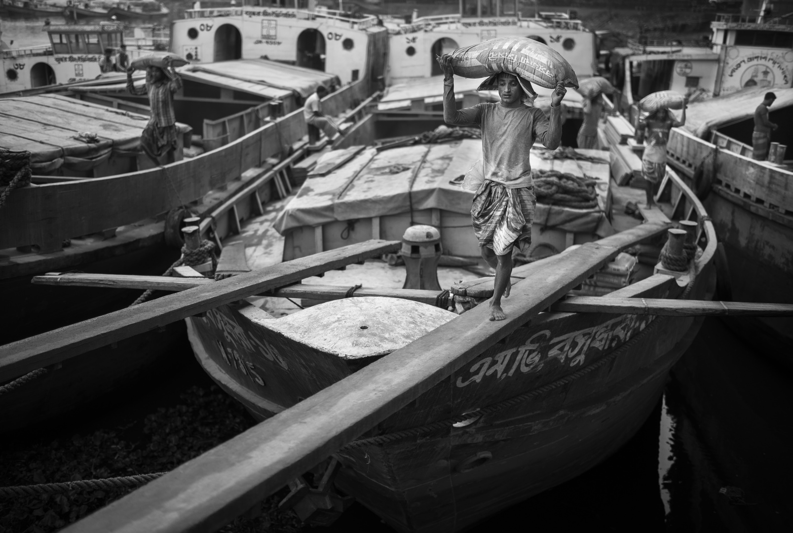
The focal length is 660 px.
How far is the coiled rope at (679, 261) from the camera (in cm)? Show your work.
Edges: (659, 254), (695, 259)
Physical size ≈ 33.2 cm
Apparent size = √((695 - 659)² + (259 - 254)²) = 36 px
Distance from the camera = focal length · physical size / apparent size = 660 · 33.2 / 36 = 608.7 cm
